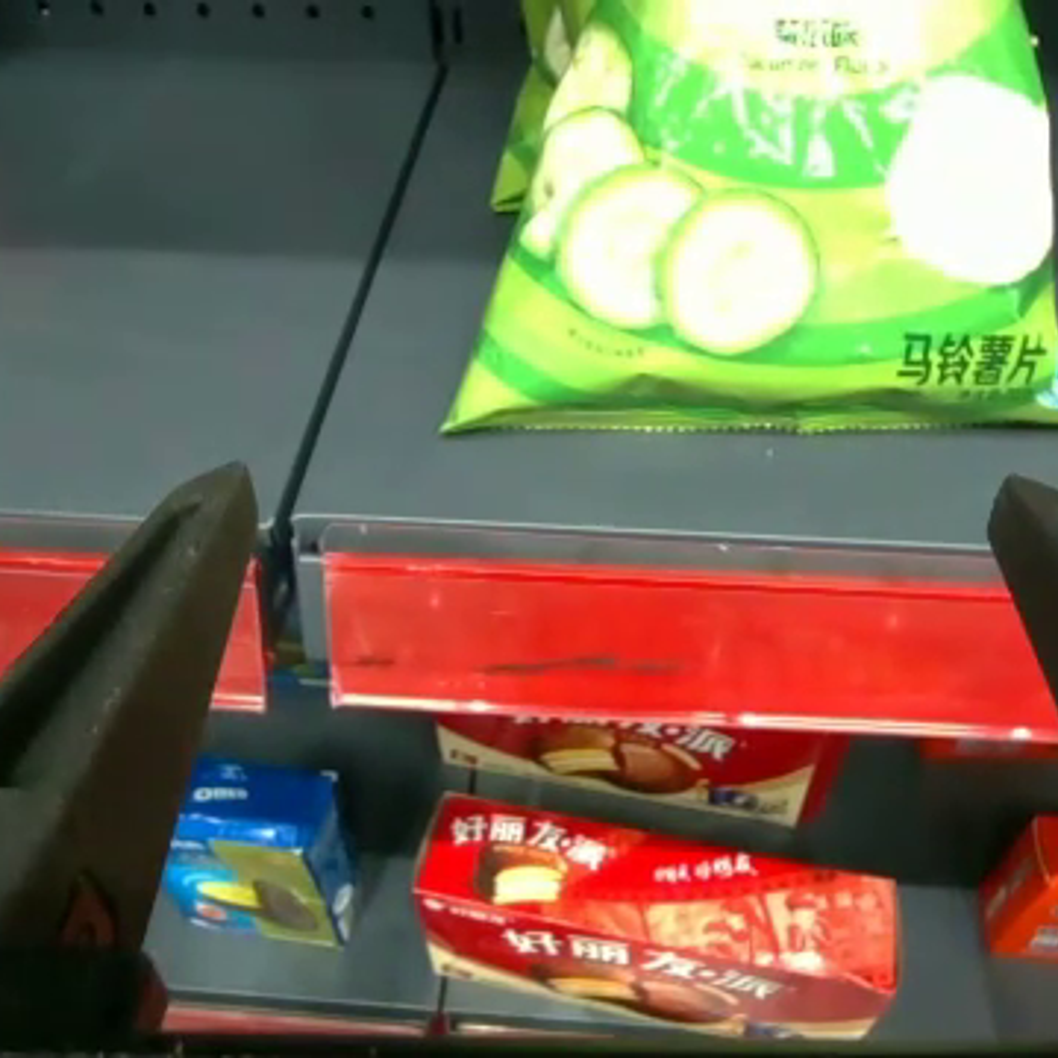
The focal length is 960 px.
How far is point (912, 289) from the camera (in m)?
0.220
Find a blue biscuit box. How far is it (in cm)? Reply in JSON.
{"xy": [257, 877], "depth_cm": 48.6}
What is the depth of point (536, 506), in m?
0.229
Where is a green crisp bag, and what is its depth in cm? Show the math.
Location: (780, 260)
Endpoints: (521, 216), (1050, 216)
Apparent span = 1050 - 521 = 529 px
Real span ≈ 12.1 cm
Distance from the camera = focal length · real span / apparent span = 960 · 12.1 / 529 = 22.0 cm
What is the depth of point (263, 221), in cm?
31.8
